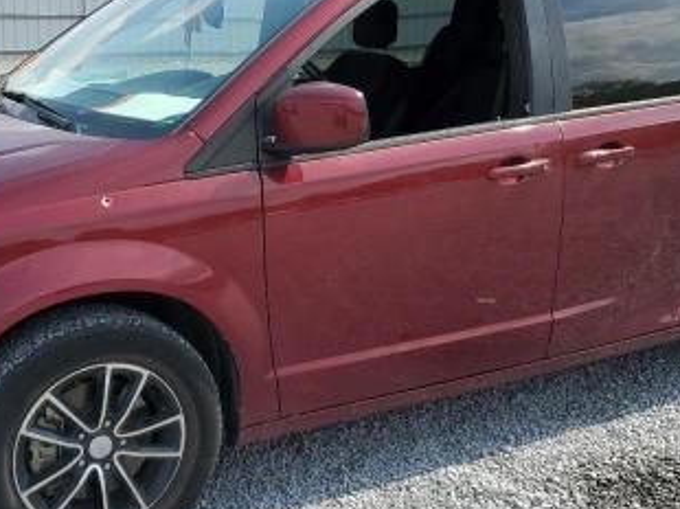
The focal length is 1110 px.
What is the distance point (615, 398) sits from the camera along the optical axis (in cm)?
458

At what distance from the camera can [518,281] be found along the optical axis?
3880 mm

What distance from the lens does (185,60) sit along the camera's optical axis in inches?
144

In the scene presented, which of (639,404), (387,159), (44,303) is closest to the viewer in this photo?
(44,303)

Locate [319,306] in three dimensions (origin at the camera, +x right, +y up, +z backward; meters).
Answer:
(-0.07, -0.16, -3.46)

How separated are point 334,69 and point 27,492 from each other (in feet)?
6.41

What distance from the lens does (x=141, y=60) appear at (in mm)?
3830

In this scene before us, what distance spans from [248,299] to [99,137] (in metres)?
0.66

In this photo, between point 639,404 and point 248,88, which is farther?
point 639,404

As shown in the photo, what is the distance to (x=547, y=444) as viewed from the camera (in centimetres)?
412

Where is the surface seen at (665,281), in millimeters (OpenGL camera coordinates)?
(1239, -106, -4304)

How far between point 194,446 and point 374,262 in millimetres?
811

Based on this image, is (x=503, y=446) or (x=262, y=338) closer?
(x=262, y=338)

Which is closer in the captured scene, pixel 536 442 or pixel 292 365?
pixel 292 365

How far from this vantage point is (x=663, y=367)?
16.2 ft

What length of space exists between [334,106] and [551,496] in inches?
59.1

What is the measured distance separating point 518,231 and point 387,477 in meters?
0.96

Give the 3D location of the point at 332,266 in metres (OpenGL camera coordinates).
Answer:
(-0.03, -0.04, -3.46)

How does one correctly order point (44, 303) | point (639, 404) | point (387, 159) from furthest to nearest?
1. point (639, 404)
2. point (387, 159)
3. point (44, 303)

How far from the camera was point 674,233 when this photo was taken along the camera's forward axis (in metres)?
4.26

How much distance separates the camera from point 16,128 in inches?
138

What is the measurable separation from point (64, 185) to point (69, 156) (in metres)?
0.14

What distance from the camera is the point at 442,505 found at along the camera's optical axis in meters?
3.63
